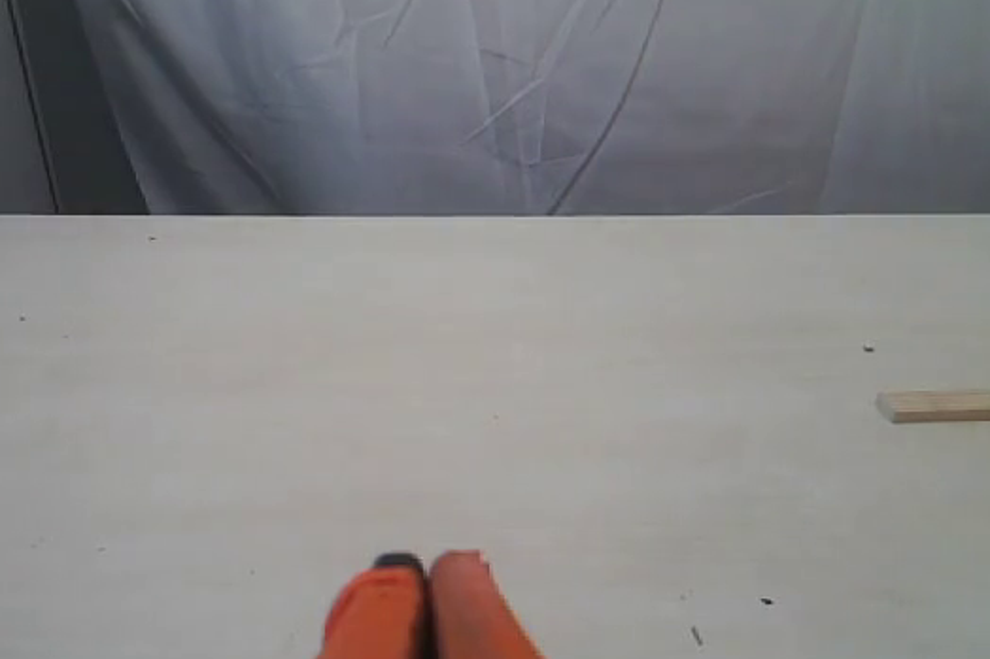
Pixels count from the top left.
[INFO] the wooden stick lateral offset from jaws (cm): right 23.9
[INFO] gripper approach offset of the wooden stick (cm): 33.5
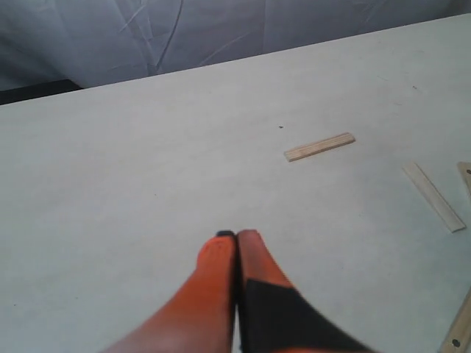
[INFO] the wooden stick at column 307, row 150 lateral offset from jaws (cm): right 10.8
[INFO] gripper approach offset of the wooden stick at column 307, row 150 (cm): 41.1
